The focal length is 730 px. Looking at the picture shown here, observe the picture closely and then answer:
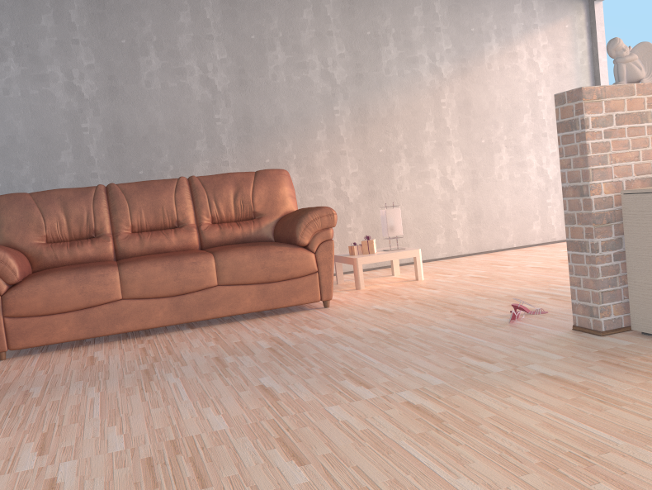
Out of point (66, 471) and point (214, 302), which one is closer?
point (66, 471)

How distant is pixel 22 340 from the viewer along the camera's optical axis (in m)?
4.21

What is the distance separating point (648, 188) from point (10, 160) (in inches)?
187

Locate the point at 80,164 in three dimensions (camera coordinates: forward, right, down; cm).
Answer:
(592, -194, -64)

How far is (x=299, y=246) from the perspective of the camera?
4.70m

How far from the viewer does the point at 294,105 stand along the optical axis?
640 cm

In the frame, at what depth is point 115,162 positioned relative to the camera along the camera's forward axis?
19.7ft

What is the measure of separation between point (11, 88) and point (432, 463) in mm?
5028

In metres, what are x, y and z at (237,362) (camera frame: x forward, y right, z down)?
(3.42, -0.41, 0.55)

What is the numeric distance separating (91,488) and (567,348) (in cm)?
188

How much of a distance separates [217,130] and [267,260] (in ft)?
6.66

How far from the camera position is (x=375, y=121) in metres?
6.62

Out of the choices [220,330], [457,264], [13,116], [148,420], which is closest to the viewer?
[148,420]

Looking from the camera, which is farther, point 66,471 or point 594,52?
point 594,52

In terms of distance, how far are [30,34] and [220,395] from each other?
411 cm

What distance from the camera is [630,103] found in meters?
3.08

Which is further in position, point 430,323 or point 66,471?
point 430,323

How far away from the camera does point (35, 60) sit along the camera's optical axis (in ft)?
19.0

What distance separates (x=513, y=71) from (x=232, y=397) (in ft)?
17.2

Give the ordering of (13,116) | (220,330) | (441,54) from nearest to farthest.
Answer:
(220,330)
(13,116)
(441,54)

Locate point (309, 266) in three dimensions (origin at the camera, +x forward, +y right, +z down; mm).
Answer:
(4661, -101, 137)

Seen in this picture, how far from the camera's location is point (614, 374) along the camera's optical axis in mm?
2491

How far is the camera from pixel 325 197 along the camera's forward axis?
6.51 m
